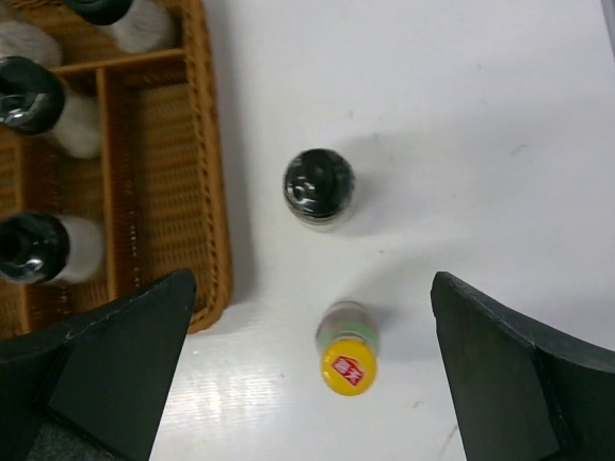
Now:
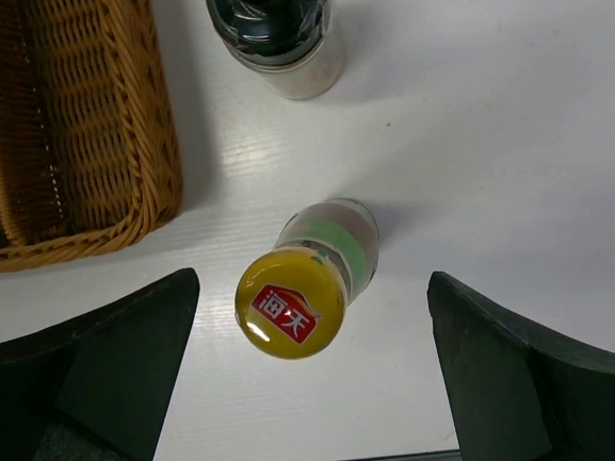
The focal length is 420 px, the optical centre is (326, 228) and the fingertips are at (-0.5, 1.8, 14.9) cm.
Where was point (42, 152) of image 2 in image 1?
[132, 257]
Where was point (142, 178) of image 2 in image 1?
[218, 283]
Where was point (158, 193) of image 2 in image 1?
[227, 294]
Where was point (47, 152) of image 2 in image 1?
[134, 257]
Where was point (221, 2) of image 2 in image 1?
[296, 190]
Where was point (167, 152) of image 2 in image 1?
[228, 264]
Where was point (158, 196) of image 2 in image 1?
[228, 296]
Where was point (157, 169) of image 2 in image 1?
[227, 278]
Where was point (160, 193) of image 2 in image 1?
[225, 293]
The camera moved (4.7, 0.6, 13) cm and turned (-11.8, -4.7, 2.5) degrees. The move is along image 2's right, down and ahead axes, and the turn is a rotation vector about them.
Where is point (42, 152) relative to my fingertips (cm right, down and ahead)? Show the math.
Same point in image 1: (132, 257)
Lens distortion: small
Without the rotation = (132, 257) rotated by (11.8, 4.7, -2.5) degrees = (171, 178)
Disparity in x = 171 − 42 = 129 px
Pixels from centre = 171 − 326 = -155 px
Depth = (focal length × move right − pixels from centre × move ahead) / disparity = (420 × 4.7 − (-155) × 13) / 129 = (1974 − (-2015)) / 129 = 3989 / 129 = 30.9 cm
Right of the camera ≈ -21.2 cm
Down from the camera ≈ -5.7 cm
Offset = (right, down, depth) − fingertips = (-21.2, -5.7, 30.9) − (-0.5, 1.8, 14.9) = (-20.7, -7.5, 16.0) cm
Between the fingers? no
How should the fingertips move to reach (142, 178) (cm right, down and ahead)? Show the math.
Same point in image 1: (218, 283)
Lens distortion: small
Without the rotation = (218, 283) rotated by (11.8, 4.7, -2.5) degrees = (255, 200)
Disparity in x = 255 − 142 = 113 px
Pixels from centre = 255 − 326 = -71 px
Depth = (focal length × move right − pixels from centre × move ahead) / disparity = (420 × 4.7 − (-71) × 13) / 113 = (1974 − (-923)) / 113 = 2897 / 113 = 25.6 cm
Right of the camera = (x − centre x) × depth / focal length = (142 − 326) × 25.6 / 420 = -11.2 cm
Down from the camera = (y − centre y) × depth / focal length = (178 − 228) × 25.6 / 420 = -3.0 cm
Offset = (right, down, depth) − fingertips = (-11.2, -3.0, 25.6) − (-0.5, 1.8, 14.9) = (-10.7, -4.8, 10.7) cm
Between the fingers? no
